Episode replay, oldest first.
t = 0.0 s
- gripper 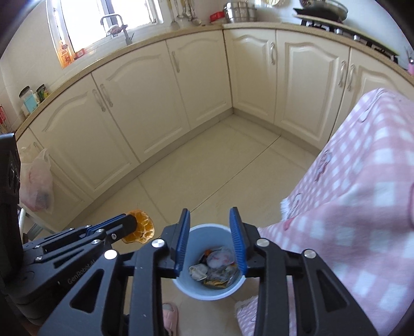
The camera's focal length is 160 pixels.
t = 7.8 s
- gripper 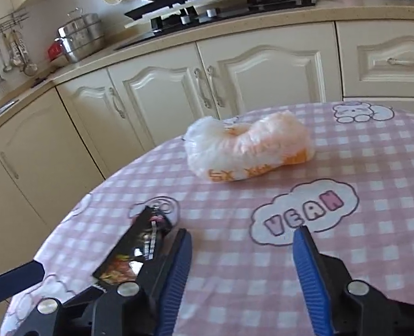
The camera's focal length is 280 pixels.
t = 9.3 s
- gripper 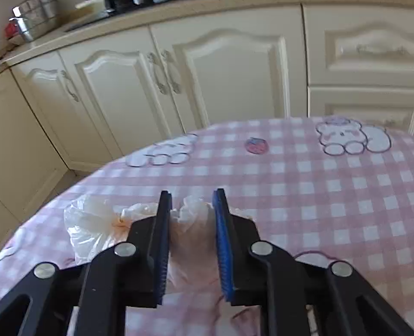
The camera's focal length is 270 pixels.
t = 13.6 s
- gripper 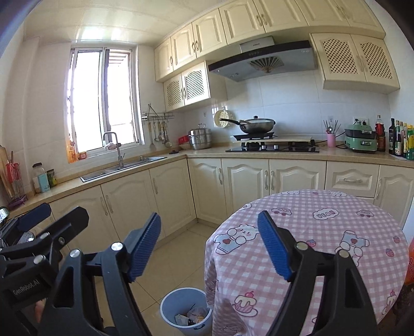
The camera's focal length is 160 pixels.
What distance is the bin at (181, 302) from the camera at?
64.0 cm
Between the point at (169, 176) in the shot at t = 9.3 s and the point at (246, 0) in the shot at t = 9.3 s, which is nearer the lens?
The point at (169, 176) in the shot at t = 9.3 s
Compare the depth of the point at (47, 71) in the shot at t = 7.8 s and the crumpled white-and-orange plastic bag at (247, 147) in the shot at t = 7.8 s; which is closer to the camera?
The crumpled white-and-orange plastic bag at (247, 147) in the shot at t = 7.8 s
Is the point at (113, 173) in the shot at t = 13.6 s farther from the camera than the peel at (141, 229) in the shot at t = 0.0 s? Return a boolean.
True
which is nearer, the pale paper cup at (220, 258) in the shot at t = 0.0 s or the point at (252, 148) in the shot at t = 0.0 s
The pale paper cup at (220, 258) in the shot at t = 0.0 s
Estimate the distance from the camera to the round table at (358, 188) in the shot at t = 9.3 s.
19.7 cm
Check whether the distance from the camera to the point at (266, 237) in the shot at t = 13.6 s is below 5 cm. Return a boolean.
False
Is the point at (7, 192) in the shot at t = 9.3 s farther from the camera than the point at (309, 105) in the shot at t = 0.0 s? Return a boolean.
True
